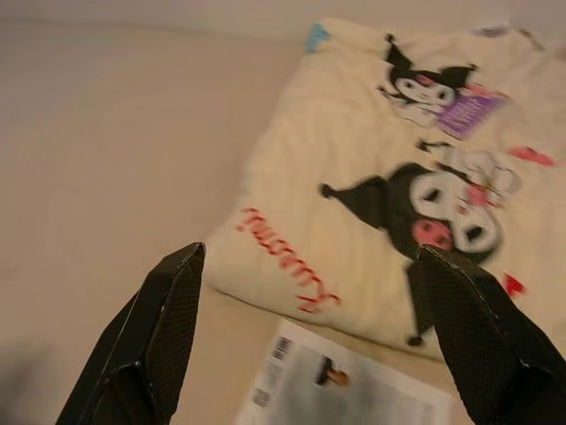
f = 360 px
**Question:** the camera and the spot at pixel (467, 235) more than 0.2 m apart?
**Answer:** yes

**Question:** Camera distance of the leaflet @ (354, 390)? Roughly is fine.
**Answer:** about 0.39 m

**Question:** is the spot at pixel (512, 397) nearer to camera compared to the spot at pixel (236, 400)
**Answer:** yes

